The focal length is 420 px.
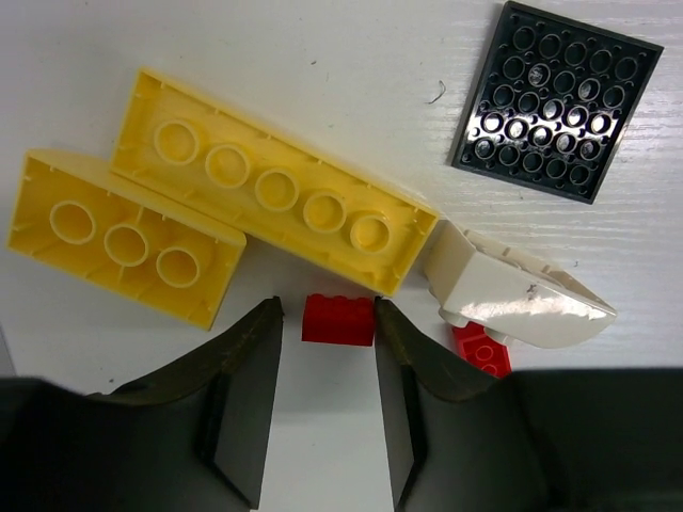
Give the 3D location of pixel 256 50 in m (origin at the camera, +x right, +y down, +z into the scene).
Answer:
(-0.026, -0.061, 0.123)

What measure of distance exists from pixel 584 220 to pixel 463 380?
9.3 cm

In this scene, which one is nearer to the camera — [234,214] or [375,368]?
[234,214]

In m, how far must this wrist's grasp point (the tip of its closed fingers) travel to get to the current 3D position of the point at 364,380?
0.03

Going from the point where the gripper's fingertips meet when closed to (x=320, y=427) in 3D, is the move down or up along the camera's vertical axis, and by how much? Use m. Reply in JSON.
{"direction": "down", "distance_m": 0.051}

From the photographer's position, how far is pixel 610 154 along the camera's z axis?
0.13 metres

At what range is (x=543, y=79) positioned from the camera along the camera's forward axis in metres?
0.12

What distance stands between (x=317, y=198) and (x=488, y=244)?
59 mm

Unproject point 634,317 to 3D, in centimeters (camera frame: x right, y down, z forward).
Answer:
(10.6, 2.2, 15.1)

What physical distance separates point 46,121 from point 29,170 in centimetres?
2.7

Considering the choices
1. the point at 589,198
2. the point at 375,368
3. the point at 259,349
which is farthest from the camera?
the point at 375,368

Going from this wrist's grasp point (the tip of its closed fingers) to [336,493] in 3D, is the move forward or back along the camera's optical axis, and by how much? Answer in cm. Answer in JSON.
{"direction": "forward", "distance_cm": 3.1}

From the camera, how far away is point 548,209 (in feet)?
0.45

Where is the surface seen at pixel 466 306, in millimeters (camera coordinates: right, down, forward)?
(34, 14, 116)

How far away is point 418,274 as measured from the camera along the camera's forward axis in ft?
0.48

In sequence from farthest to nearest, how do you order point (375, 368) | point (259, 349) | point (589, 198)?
point (375, 368)
point (589, 198)
point (259, 349)

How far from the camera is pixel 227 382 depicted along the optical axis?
8.2cm

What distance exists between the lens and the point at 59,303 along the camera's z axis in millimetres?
151

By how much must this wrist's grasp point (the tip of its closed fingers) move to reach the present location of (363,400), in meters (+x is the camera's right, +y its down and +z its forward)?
(0.014, 0.038, 0.015)

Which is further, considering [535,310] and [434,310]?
[434,310]

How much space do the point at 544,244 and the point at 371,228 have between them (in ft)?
0.20

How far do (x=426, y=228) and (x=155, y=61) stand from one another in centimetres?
9.6

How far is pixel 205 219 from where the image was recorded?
0.12 m

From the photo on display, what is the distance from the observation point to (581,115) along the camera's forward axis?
12.6cm

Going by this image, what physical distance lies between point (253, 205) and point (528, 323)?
0.289 feet

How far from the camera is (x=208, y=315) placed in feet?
0.42
